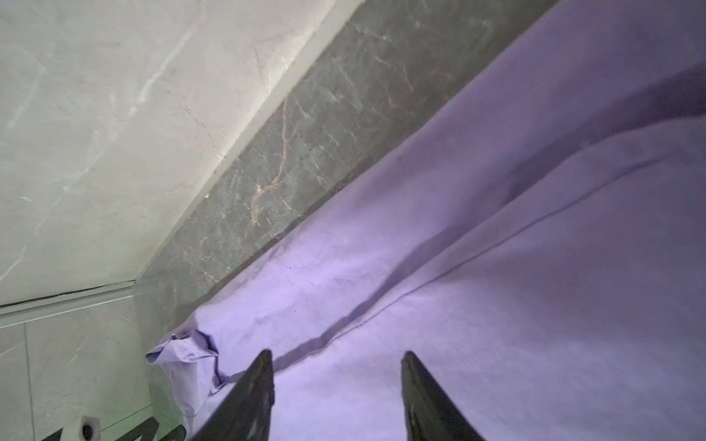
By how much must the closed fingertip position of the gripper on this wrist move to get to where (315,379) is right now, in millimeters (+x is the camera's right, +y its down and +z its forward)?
(-15, 59, 89)

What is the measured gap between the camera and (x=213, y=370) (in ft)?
0.95

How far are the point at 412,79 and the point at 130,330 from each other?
2.763ft

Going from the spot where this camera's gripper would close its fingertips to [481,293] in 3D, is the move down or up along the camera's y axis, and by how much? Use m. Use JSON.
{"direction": "up", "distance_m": 0.019}

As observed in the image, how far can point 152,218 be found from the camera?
0.37 m

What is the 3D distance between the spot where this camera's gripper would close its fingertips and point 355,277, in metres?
0.07

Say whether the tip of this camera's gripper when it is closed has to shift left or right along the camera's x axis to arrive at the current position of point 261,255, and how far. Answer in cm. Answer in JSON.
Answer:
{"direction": "left", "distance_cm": 6.5}

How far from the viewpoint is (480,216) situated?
11.2 cm

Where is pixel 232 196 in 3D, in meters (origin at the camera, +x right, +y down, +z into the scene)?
(-0.107, -0.023, 0.253)

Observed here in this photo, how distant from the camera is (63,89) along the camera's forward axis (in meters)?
0.17

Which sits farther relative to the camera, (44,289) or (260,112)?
(44,289)

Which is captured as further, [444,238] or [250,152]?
[250,152]

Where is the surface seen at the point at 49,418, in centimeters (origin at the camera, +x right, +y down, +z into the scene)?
(-59.8, 38.5, 51.2)

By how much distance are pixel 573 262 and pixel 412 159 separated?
0.251 ft

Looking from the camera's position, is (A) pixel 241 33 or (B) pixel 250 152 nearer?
(A) pixel 241 33

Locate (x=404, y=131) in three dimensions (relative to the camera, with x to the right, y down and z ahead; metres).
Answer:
(0.036, -0.045, 0.133)

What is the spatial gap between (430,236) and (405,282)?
1.07 inches

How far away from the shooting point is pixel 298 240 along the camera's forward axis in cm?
16.9

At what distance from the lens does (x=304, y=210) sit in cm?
18.7

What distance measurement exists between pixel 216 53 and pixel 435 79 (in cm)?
15.5

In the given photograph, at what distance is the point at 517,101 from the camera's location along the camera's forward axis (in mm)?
101

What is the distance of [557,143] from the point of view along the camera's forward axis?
3.71 inches

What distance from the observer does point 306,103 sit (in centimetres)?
17.8

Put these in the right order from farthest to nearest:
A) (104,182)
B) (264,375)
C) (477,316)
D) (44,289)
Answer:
(44,289) > (104,182) > (477,316) > (264,375)

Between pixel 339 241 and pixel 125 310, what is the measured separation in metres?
0.77

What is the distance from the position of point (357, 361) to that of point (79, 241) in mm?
446

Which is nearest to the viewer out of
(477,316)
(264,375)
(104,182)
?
(264,375)
